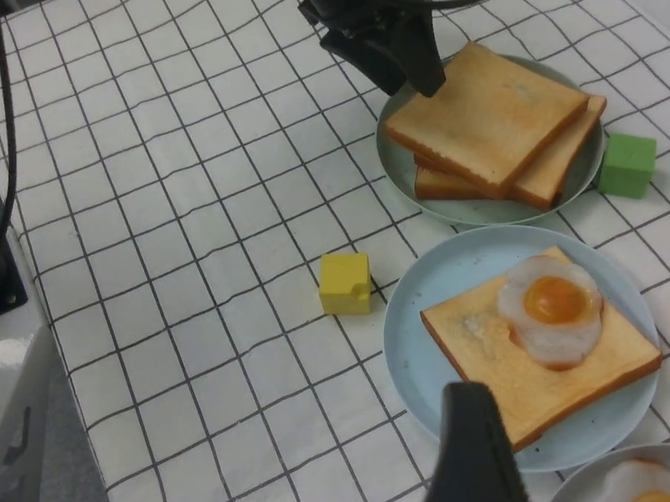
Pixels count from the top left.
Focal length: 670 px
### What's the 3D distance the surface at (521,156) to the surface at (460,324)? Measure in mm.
Roughly 138 millimeters.

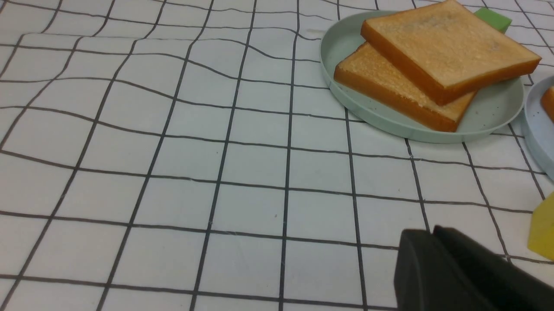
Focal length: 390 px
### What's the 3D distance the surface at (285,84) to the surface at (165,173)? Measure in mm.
Roughly 141 millimeters.

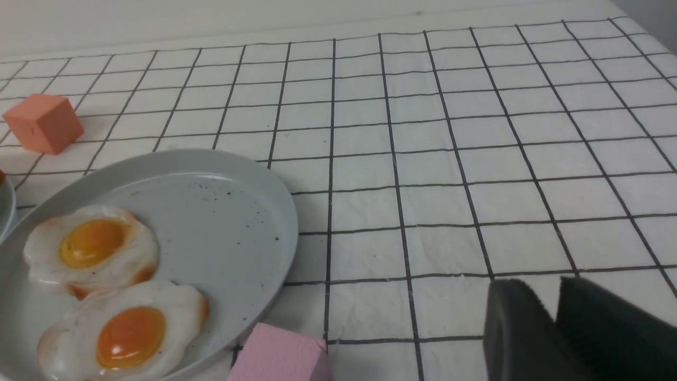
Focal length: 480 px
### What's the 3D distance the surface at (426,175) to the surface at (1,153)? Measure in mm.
Roughly 354 millimeters.

